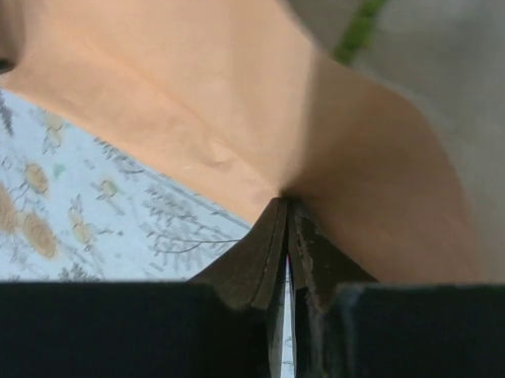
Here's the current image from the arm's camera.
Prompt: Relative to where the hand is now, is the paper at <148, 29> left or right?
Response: Left.

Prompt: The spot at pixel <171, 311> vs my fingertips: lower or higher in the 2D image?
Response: Lower.

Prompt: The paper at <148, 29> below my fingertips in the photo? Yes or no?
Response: No.

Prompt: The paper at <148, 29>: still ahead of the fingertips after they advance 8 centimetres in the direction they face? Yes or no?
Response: No.

